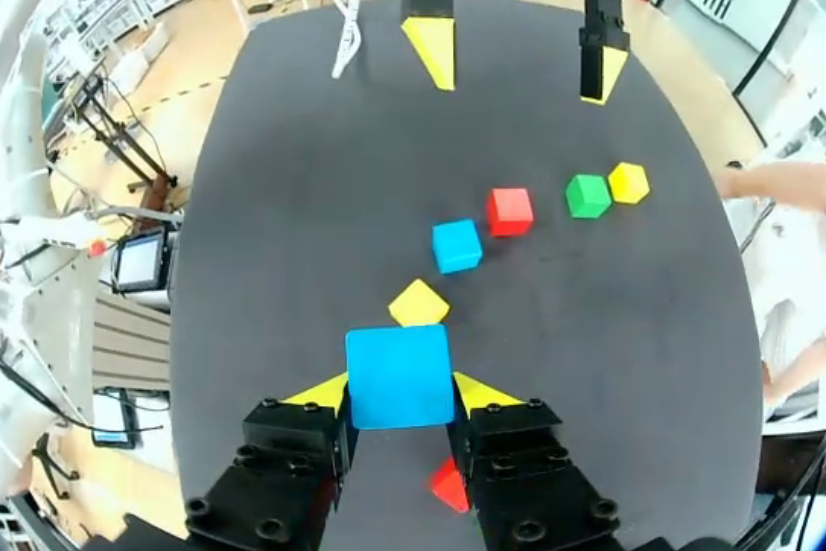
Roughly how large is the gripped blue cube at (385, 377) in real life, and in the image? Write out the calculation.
Real size ~ 2.9 cm
Edge pixels: (349, 380), (451, 373)
Size in pixels = sqrt((451 - 349)**2 + (380 - 373)**2) = 102 px
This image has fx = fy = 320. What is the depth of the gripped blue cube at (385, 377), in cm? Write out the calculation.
Depth = focal length * real size / size in pixels = 320 * 2.9 / 102 = 9.1 cm
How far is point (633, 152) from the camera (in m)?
0.30
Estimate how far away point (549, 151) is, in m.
0.30
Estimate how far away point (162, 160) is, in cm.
126.9
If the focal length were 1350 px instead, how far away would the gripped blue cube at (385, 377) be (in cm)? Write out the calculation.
Depth = focal length * real size / size in pixels = 1350 * 2.9 / 102 = 38.4 cm
